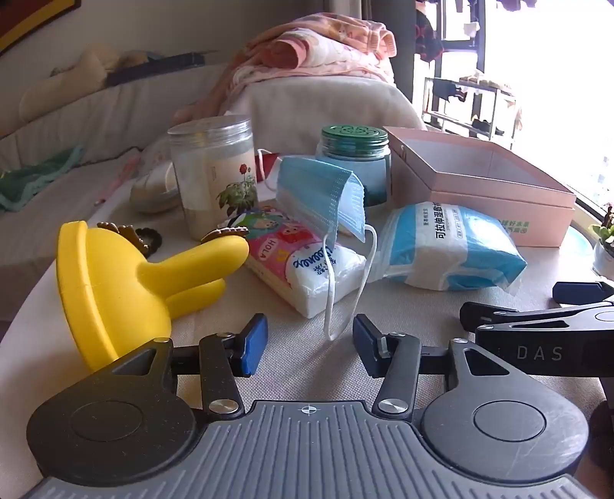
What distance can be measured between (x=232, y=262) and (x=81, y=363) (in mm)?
133

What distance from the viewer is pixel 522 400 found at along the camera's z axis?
2.00 inches

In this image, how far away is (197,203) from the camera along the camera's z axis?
0.740 feet

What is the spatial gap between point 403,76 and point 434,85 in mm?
1657

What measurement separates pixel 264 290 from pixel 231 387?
0.426ft

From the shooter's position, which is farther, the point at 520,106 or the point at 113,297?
the point at 520,106

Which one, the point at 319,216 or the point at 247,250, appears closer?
the point at 247,250

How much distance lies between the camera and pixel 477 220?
0.630ft

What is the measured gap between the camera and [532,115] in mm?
1538

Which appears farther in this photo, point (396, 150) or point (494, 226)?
point (396, 150)

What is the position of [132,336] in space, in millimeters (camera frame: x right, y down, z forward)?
(-69, 33, 95)

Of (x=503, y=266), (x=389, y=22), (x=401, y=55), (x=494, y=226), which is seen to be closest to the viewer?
(x=503, y=266)

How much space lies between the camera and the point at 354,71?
0.421m

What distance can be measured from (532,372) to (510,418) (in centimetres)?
7.4

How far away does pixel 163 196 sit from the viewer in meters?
0.278

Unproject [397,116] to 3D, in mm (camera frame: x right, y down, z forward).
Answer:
(139, -213, 396)

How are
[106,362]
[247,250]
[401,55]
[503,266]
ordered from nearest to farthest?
[106,362], [247,250], [503,266], [401,55]

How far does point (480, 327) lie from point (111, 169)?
2.919 ft

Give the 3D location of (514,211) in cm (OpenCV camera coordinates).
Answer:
(19.4, -4.0, 21.8)

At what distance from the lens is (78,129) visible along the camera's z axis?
2.454 feet

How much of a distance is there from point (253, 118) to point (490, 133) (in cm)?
194.1

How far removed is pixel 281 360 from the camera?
151mm

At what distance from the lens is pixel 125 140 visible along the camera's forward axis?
820 mm
